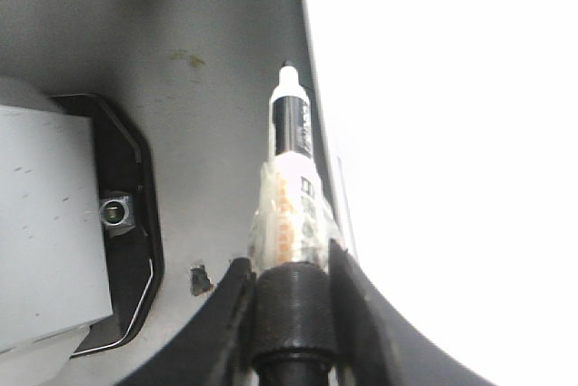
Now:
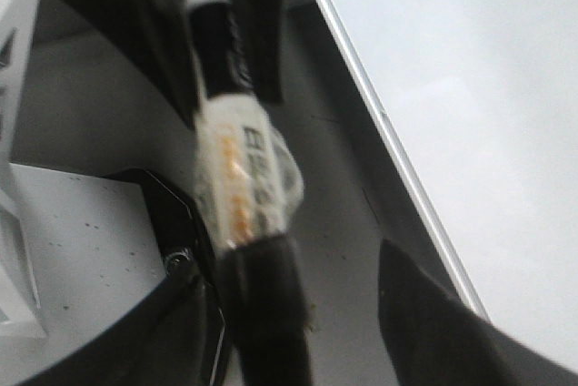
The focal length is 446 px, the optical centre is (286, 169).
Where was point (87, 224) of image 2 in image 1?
[18, 168]
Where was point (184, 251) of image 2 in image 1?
[123, 198]
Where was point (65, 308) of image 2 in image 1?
out of view
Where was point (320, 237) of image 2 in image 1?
hidden
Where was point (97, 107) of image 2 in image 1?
[59, 11]
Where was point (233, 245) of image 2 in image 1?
moved
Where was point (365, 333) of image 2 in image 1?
hidden
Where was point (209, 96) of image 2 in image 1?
moved
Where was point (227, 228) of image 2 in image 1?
moved
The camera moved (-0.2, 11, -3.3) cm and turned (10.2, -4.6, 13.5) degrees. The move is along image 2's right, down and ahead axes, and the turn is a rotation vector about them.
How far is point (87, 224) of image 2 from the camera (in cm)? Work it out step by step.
Match in image 1: (18, 168)
Lens distortion: small
Corrected for the turn = (18, 168) rotated by (-10.2, 4.6, -13.5) degrees = (74, 304)
Parallax in y = 304 − 224 = 80 px
Pixels from centre = 304 − 169 = 135 px
Depth = (focal length × move down − pixels from centre × move ahead) ÷ parallax = (446 × 11 − 135 × (-3.3)) ÷ 80 = (4906 − (-445.5)) ÷ 80 = 5351.5 ÷ 80 = 66.9 cm
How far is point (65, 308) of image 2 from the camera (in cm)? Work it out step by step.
Match in image 1: out of view, so can't triangulate
Estimated depth ≈ 55.2 cm
